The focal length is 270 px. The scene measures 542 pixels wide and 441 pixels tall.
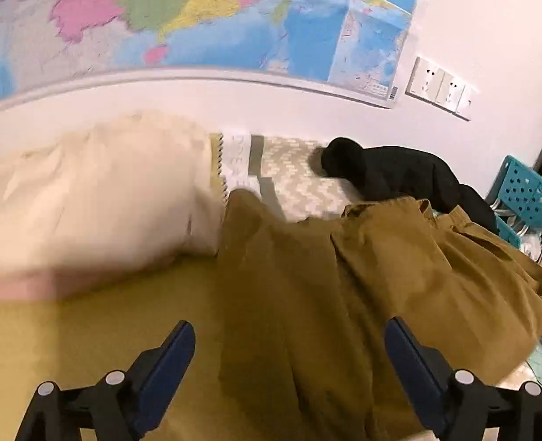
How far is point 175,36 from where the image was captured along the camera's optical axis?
28.3cm

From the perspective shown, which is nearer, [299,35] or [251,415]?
[251,415]

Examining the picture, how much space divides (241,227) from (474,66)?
2.020ft

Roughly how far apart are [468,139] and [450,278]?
52.3 cm

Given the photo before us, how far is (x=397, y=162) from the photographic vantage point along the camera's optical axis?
453 millimetres

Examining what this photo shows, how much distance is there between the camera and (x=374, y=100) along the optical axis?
1.412ft

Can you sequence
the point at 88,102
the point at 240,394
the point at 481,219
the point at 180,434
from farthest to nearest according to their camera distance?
1. the point at 481,219
2. the point at 88,102
3. the point at 240,394
4. the point at 180,434

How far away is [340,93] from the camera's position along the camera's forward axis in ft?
1.345

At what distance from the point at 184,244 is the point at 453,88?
59.3 centimetres

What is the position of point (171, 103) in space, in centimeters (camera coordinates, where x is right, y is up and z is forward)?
(-13.9, 16.5, 33.7)

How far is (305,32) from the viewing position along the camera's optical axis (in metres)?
0.332

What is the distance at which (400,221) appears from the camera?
29.0 centimetres

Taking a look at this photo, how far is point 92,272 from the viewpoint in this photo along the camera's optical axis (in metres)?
0.198

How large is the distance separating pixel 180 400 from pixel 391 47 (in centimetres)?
55.4

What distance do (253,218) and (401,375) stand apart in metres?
0.205

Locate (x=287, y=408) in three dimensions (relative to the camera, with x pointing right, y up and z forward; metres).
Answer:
(0.010, -0.124, 0.148)

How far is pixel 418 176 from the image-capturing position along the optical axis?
439mm

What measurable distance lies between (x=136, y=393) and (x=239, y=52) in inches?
15.44

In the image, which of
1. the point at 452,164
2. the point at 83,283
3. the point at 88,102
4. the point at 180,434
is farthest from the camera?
the point at 452,164

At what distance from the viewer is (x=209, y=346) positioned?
191 millimetres

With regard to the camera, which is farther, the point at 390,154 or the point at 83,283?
the point at 390,154

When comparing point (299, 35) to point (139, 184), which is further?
point (299, 35)

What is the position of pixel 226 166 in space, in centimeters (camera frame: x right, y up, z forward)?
(-6.6, 8.1, 39.7)
